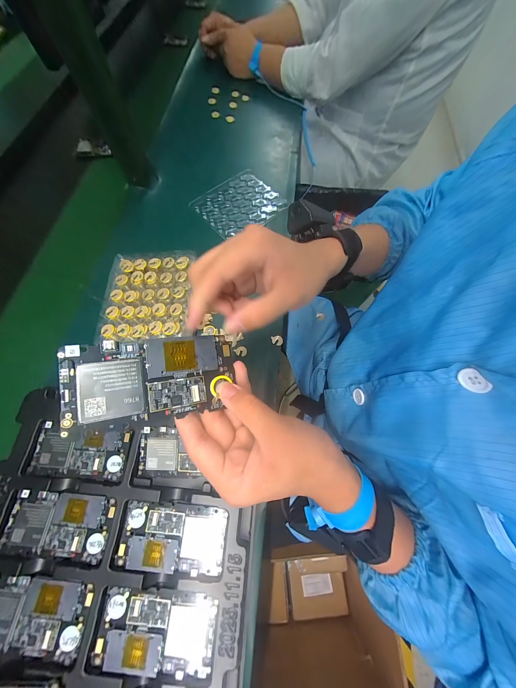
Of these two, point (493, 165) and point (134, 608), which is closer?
point (493, 165)

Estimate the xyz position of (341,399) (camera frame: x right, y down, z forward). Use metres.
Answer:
(0.116, 0.076, 0.311)

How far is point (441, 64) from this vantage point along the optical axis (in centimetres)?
56.5

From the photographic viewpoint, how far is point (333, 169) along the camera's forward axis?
2.501 feet

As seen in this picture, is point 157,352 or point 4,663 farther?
point 4,663

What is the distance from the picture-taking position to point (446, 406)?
18.4 cm

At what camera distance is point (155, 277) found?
0.38 metres

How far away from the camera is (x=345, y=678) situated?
48.6 cm

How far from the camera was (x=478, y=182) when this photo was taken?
196 millimetres

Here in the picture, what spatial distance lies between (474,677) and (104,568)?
0.37 metres

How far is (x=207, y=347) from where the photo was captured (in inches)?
7.99

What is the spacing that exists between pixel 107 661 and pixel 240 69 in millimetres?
1183

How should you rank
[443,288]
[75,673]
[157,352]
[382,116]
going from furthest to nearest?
[382,116], [75,673], [443,288], [157,352]

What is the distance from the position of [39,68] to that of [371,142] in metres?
1.12

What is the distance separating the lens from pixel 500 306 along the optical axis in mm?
166

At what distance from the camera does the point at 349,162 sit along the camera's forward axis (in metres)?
0.75

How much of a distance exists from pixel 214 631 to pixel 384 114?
112.9cm

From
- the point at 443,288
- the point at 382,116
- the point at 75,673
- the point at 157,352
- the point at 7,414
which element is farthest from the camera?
the point at 382,116

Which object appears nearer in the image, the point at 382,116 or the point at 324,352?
the point at 324,352

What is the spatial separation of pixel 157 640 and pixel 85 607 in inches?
3.51

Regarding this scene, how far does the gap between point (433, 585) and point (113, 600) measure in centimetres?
33.1

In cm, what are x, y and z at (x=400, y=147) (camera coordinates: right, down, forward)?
(46.2, -63.6, 73.0)

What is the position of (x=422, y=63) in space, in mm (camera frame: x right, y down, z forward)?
(402, -688, 551)
